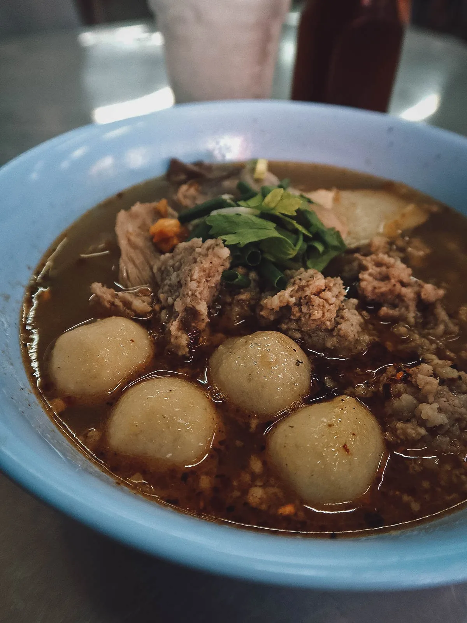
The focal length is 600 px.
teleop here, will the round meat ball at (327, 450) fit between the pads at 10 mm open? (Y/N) N.
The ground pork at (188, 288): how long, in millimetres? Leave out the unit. 36
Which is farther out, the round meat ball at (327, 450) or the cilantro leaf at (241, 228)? cilantro leaf
